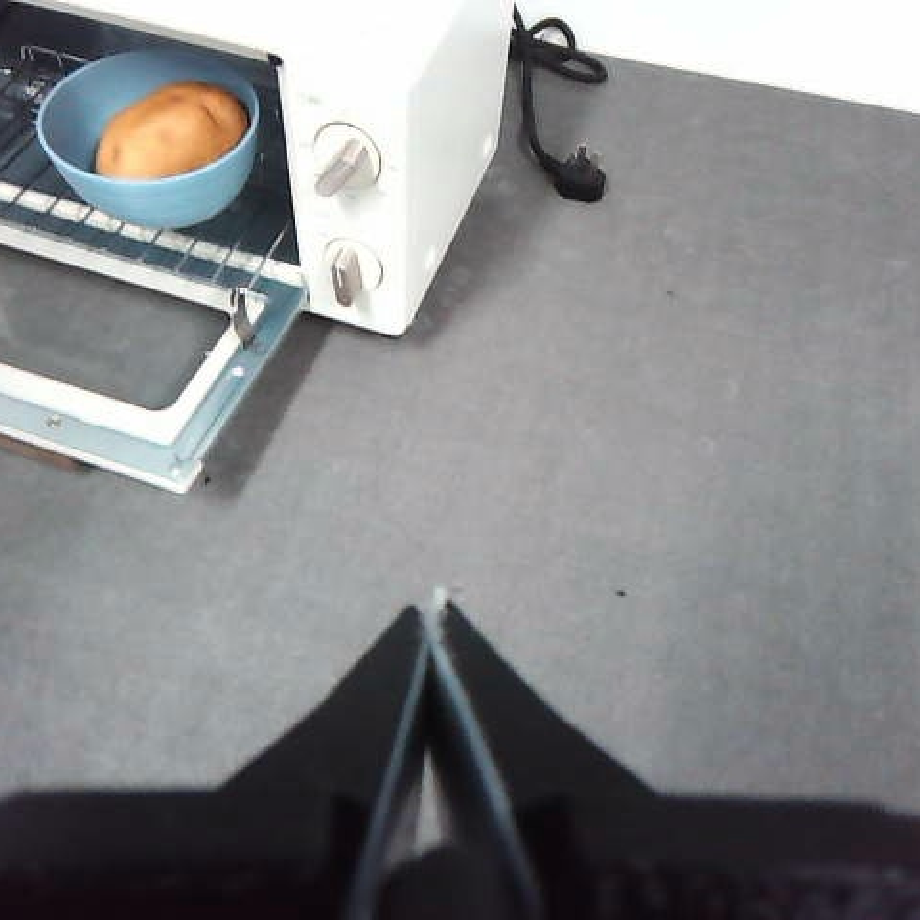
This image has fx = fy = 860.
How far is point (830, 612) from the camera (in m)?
0.484
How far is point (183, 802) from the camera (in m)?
0.057
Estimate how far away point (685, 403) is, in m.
0.563
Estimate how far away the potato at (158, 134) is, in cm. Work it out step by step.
Actual size ≈ 8.5 cm
Edges: (97, 155), (242, 106)
Apparent size = √((242 − 97)² + (155 − 106)²) = 153 px
Depth = focal length × actual size ÷ apparent size = 860 × 8.5 ÷ 153 = 47.8 cm
